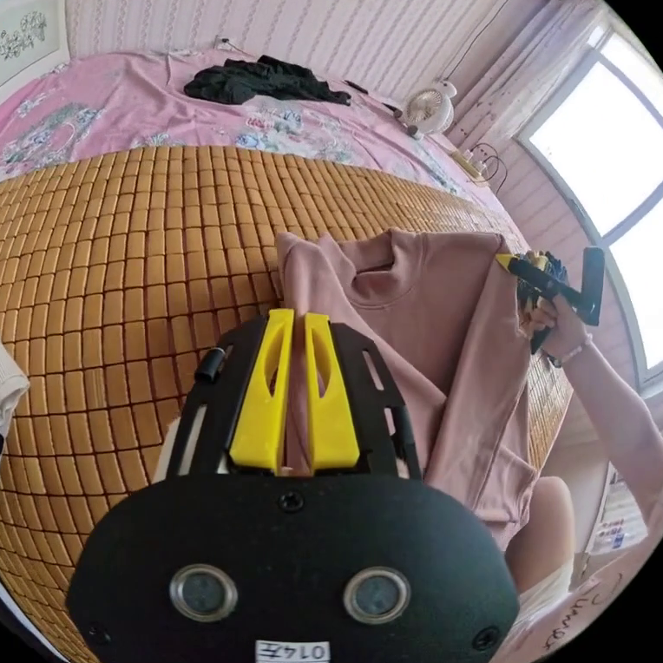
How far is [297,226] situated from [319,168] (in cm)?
22.9

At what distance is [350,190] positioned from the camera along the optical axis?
20.13 inches

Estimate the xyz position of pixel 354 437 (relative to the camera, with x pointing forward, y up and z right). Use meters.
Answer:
(0.071, -0.032, 0.007)

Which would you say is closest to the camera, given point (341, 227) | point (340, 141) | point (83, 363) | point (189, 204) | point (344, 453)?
point (344, 453)

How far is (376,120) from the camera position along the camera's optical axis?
0.851 meters

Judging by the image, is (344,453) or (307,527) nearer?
(307,527)

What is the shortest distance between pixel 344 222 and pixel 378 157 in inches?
17.01

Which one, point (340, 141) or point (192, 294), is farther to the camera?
point (340, 141)

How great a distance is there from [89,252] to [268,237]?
0.898 ft

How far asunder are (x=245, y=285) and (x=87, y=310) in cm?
21.4

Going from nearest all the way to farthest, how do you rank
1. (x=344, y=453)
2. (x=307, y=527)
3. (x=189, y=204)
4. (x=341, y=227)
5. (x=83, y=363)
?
(x=307, y=527), (x=344, y=453), (x=83, y=363), (x=189, y=204), (x=341, y=227)

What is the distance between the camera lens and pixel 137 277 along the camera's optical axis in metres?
0.244

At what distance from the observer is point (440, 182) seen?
840 millimetres

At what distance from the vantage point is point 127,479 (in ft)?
0.564

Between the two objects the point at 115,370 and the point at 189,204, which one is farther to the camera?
the point at 189,204

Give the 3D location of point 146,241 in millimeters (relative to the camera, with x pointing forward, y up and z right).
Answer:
(263, 122, -257)

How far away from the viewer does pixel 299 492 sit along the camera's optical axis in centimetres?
5.1

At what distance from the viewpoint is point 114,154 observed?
0.881ft

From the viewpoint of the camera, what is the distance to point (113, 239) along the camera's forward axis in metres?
0.238

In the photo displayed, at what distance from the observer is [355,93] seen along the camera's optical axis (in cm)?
97.0

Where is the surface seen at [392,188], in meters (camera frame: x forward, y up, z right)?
(0.611, 0.395, 0.183)

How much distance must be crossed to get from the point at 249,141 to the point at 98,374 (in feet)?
1.808

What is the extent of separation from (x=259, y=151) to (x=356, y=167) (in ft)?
0.881
